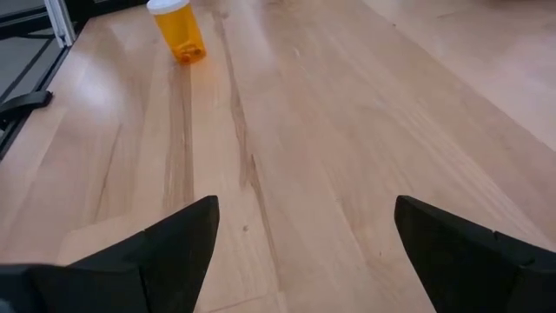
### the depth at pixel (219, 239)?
6.8 in

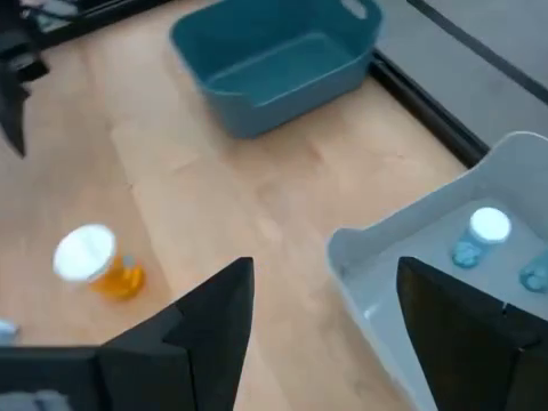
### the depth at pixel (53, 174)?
16.2 in

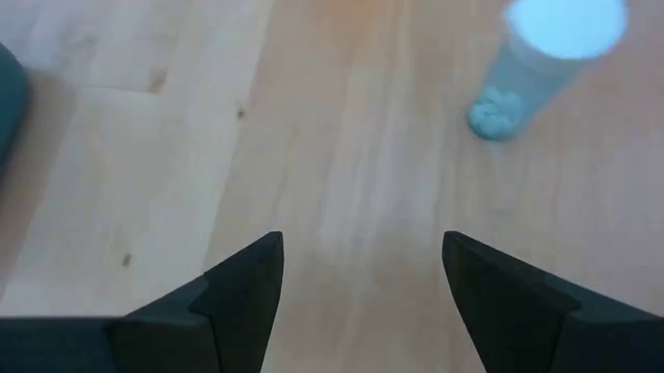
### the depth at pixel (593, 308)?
2.3 in

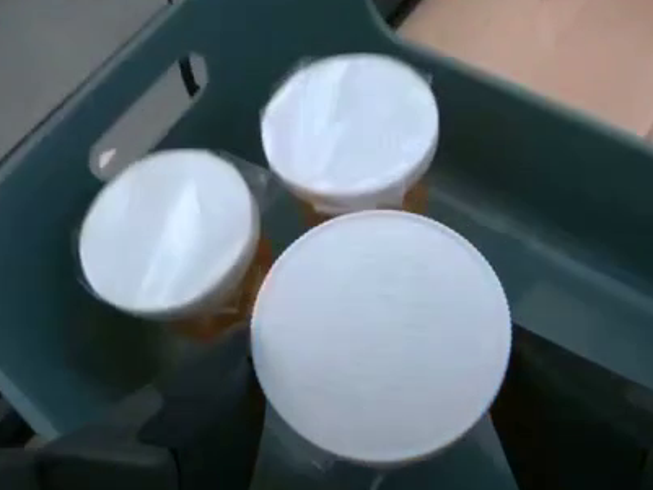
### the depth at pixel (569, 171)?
6.2 in

